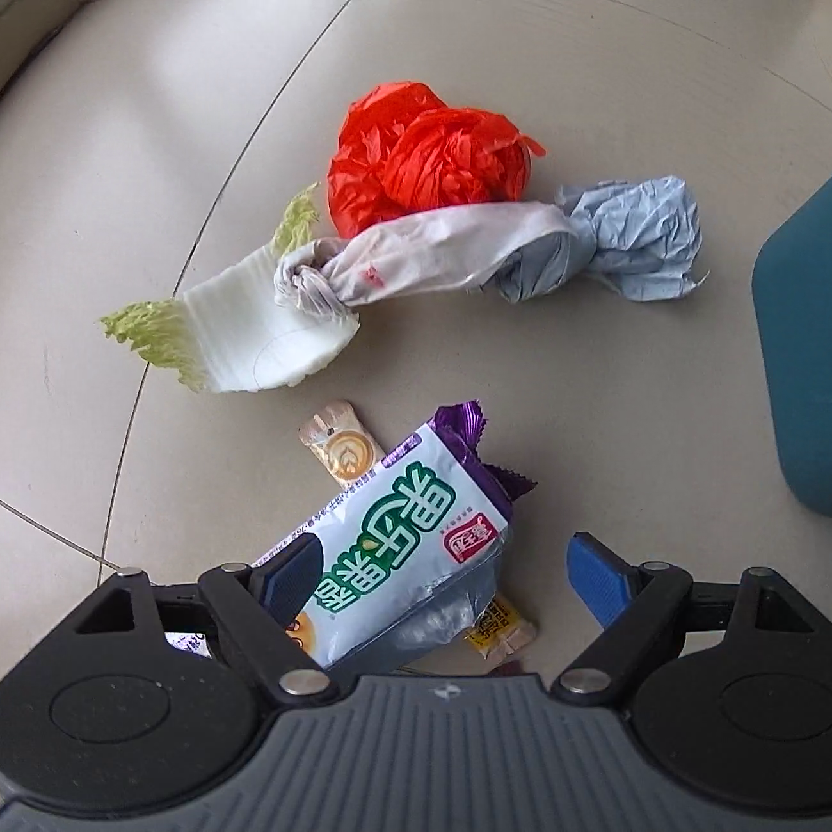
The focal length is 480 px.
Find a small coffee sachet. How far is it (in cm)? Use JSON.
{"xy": [339, 448], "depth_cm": 25.4}
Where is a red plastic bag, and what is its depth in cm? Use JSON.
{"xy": [431, 157], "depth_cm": 22.4}
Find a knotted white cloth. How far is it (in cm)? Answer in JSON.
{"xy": [424, 262], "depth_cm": 21.8}
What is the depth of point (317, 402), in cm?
26.2
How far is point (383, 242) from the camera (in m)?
0.220
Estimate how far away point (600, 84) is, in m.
0.273
